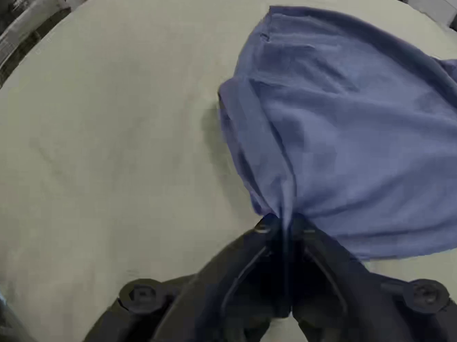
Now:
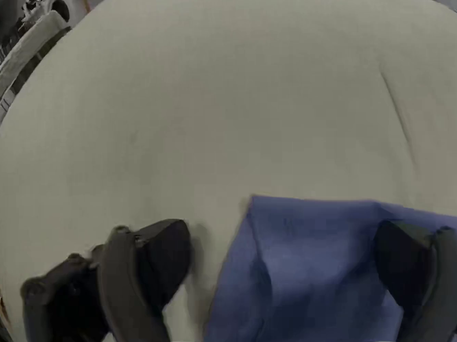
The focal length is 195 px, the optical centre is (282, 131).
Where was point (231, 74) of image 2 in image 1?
[245, 15]
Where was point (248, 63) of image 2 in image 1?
[254, 12]
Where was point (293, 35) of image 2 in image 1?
[279, 5]
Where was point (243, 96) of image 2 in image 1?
[253, 22]
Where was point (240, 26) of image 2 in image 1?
out of view
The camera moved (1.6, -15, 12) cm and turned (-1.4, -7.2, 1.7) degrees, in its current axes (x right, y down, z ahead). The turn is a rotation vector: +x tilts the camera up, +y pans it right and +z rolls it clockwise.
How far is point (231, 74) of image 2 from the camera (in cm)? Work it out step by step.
Same point in image 1: (245, 15)
Lens distortion: too large to triangulate
Depth by eye ~ 17.2 cm
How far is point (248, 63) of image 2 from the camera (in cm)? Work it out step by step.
Same point in image 1: (254, 12)
Lens distortion: too large to triangulate
Depth by eye ~ 18.1 cm
